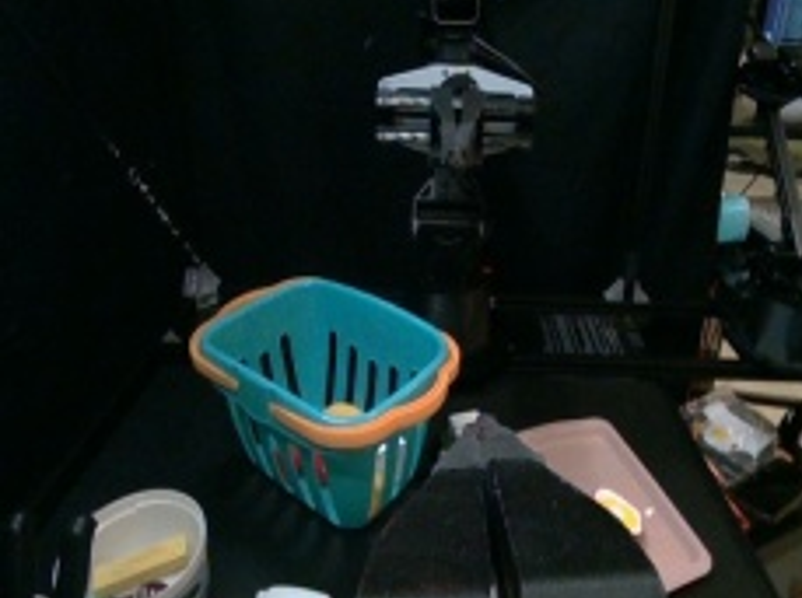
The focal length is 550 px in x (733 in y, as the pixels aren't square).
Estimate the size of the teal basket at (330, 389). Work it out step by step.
Physical span ≈ 25.0 cm
Edges: (210, 321), (423, 448)
Span in the image = √((423 − 210)² + (448 − 321)²) = 248 px
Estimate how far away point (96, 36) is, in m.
0.655
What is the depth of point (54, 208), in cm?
59.5
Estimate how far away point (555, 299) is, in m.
0.869
